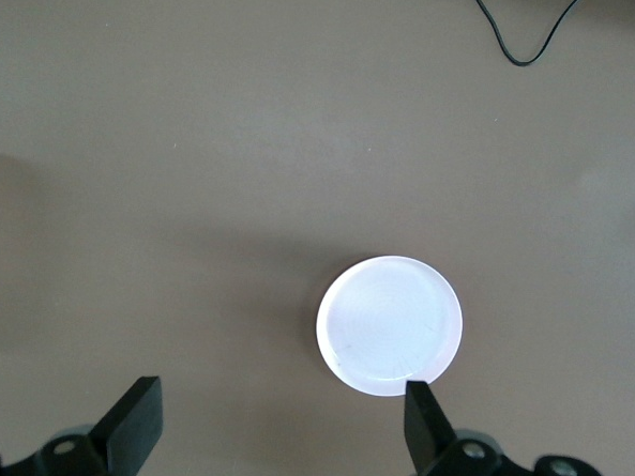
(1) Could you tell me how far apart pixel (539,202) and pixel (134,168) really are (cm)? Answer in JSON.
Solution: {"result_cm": 51.2}
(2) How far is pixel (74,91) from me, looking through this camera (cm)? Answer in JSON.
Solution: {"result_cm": 50.2}
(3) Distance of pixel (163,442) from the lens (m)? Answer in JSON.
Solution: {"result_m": 0.559}
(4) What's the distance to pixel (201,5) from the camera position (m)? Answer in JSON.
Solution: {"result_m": 0.492}
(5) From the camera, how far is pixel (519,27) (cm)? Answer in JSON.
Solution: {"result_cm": 50.0}
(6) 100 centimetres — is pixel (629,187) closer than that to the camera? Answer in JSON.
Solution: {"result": true}
